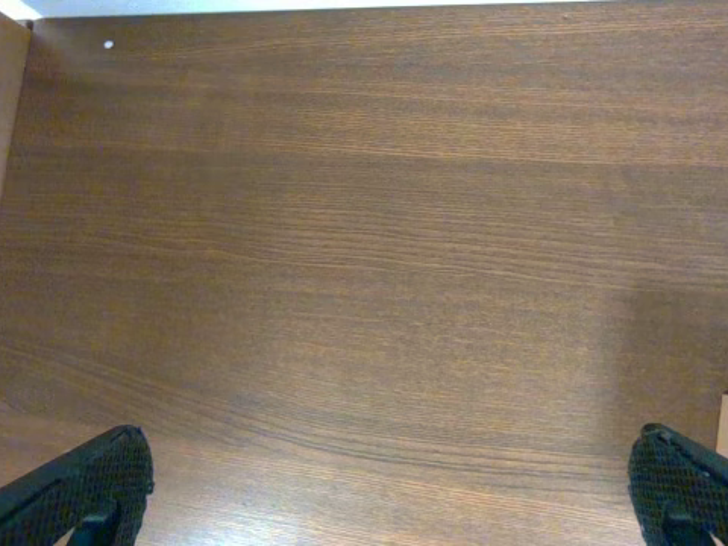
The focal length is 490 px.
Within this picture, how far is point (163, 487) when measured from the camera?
0.465 meters

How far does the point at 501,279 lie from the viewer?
412 mm

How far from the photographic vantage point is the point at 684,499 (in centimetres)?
7.5

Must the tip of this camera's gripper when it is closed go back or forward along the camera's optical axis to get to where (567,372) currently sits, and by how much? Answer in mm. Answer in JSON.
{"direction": "forward", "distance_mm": 295}

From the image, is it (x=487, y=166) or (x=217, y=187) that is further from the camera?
(x=217, y=187)

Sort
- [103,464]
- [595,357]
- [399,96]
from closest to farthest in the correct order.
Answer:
[103,464] < [595,357] < [399,96]

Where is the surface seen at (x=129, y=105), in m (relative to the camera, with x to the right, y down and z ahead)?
(-0.243, -0.175, 0.528)

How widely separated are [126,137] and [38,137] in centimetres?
11.0

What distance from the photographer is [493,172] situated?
0.425 metres

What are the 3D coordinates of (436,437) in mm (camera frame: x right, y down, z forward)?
(61, 138, 409)

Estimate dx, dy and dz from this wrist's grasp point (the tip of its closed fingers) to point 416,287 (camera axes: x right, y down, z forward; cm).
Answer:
(4.1, -2.1, 33.4)

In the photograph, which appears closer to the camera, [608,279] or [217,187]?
[608,279]

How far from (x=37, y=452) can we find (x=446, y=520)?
404 mm

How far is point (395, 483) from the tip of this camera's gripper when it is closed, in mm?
350

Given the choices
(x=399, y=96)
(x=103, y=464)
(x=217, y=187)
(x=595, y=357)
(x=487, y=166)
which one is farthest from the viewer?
(x=217, y=187)

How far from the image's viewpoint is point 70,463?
78mm

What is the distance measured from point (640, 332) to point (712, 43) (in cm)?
25.3

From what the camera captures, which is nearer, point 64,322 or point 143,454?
point 143,454

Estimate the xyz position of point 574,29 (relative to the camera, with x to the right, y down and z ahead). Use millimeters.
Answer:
(187, -216, 423)

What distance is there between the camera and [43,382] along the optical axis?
511 mm

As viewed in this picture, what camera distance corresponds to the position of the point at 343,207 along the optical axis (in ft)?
1.492

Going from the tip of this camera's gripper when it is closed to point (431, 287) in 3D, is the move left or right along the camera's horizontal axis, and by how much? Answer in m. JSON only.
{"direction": "right", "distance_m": 0.054}

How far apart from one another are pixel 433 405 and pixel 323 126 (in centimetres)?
27.5

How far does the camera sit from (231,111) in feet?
1.631

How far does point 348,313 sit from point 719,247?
311 mm

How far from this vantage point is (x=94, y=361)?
0.499m

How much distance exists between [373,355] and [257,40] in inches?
13.16
